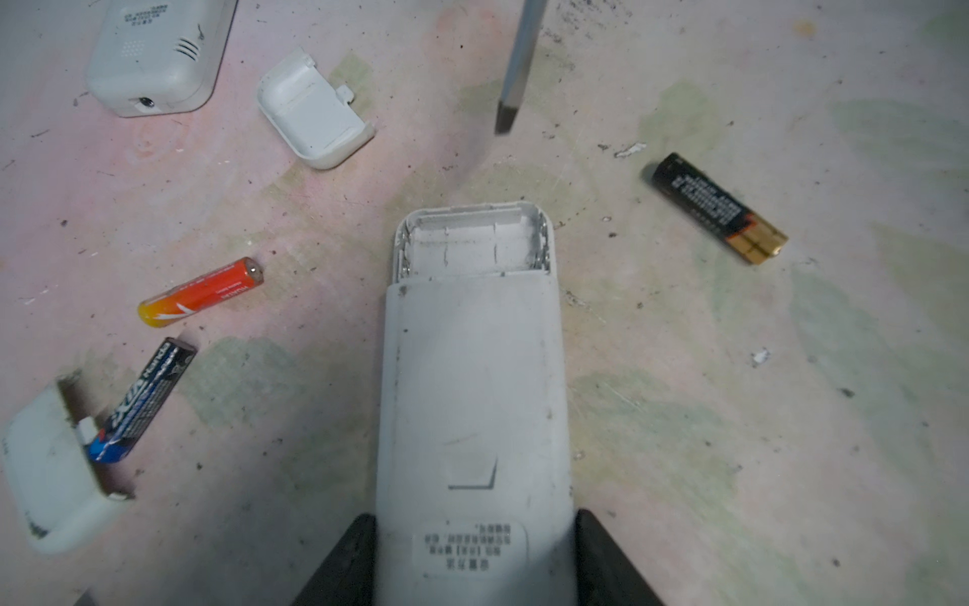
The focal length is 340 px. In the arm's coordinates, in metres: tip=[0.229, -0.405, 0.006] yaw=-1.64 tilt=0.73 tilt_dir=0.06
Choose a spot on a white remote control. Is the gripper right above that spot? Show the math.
White remote control: pixel (472, 394)
Where the gripper would land: (468, 528)
Offset right in the image ≈ 0.002 m
Offset up in the image ≈ 0.033 m
Image right, in the arm's axes = (cos(yaw), sin(yaw)) = (cos(-1.64), sin(-1.64)) = (-0.069, -0.998)
Image up, in the arm's axes = (-sin(yaw), cos(yaw)) = (0.998, -0.069)
Move = offset right * image right + offset up * image up = 0.002 * (-0.069, -0.998) + 0.033 * (0.998, -0.069) = (0.033, -0.004) m
New position = tip + move = (0.229, -0.405) + (0.033, -0.004) = (0.262, -0.409) m
Length of the move = sqrt(0.033^2 + (-0.004)^2) = 0.033 m
Lined up (within 0.02 m)? 0.033 >= 0.02, so no
